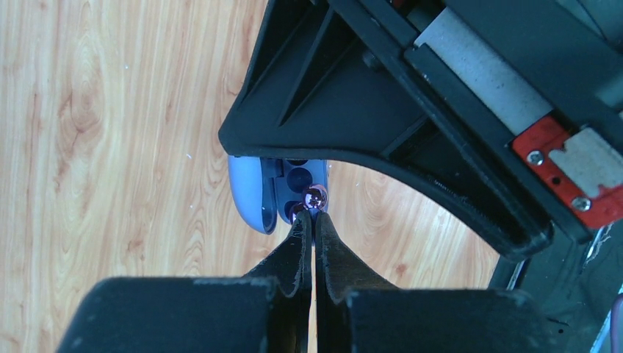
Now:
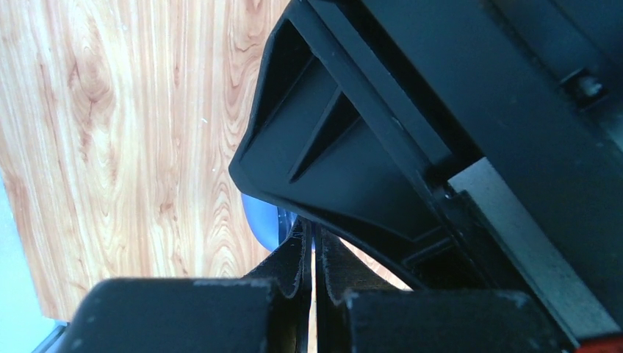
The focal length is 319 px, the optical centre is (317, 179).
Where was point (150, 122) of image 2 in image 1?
[134, 155]
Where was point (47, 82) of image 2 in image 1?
[37, 110]
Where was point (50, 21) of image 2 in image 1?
[55, 56]
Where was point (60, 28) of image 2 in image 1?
[64, 62]
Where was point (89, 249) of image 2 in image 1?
[36, 292]
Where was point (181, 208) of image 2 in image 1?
[150, 246]
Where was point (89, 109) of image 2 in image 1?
[74, 138]
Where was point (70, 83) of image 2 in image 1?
[61, 113]
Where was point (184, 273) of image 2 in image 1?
hidden
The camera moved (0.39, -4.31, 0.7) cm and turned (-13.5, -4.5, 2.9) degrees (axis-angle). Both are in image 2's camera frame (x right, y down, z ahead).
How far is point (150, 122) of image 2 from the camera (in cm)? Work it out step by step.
Same point in image 1: (134, 155)
Lens distortion: small
Without the rotation = (134, 155) rotated by (13.5, 4.5, -2.9) degrees = (156, 88)
Disparity in y = 88 - 122 = -34 px
Pixels from centre = 88 - 179 = -91 px
Depth = (focal length × move down - pixels from centre × move ahead) / disparity = (319 × (-4.31) - (-91) × 0.7) / (-34) = (-1374.89 - (-63.7)) / (-34) = -1311.19 / (-34) = 38.6 cm
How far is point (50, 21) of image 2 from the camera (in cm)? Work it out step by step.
Same point in image 1: (55, 56)
Lens distortion: small
Without the rotation = (55, 56) rotated by (13.5, 4.5, -2.9) degrees = (59, -15)
Disparity in y = -15 - 21 = -36 px
Pixels from centre = -15 - 179 = -194 px
Depth = (focal length × move down - pixels from centre × move ahead) / disparity = (319 × (-4.31) - (-194) × 0.7) / (-36) = (-1374.89 - (-135.8)) / (-36) = -1239.09 / (-36) = 34.4 cm
